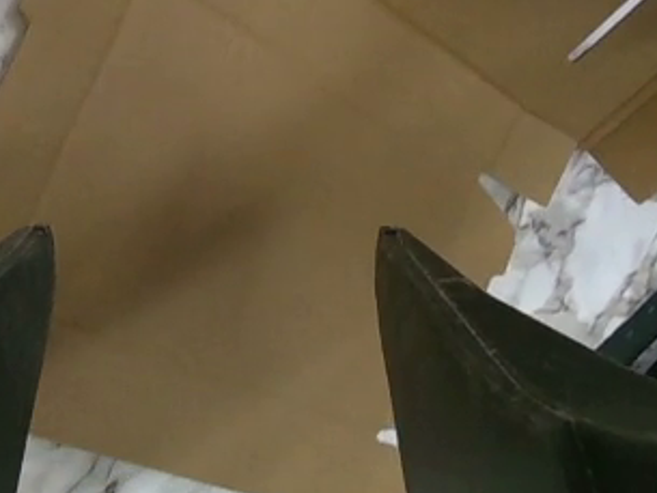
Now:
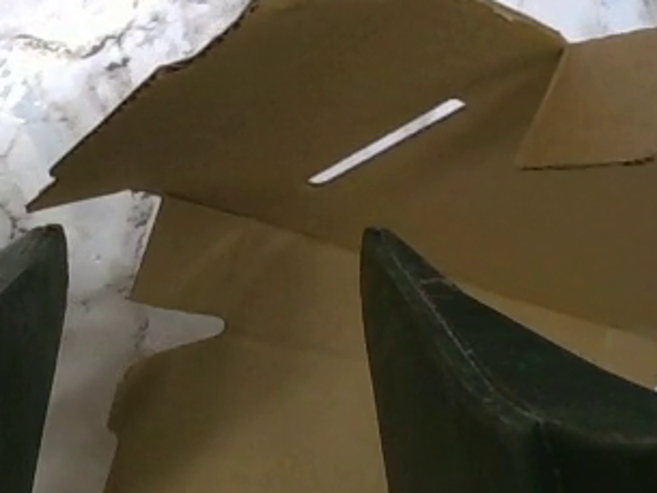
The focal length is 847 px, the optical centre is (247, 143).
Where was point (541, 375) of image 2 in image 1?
on the gripper
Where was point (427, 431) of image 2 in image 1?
on the gripper
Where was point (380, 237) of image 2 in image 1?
on the gripper
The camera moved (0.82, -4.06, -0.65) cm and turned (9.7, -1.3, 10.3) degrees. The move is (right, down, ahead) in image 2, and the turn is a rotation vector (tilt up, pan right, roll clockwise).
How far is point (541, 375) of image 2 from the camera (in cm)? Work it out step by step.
In image 1: it moves with the camera, so can't triangulate
Depth ≈ 8.4 cm
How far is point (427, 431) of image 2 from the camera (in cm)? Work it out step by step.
In image 1: it moves with the camera, so can't triangulate
Depth ≈ 9.8 cm
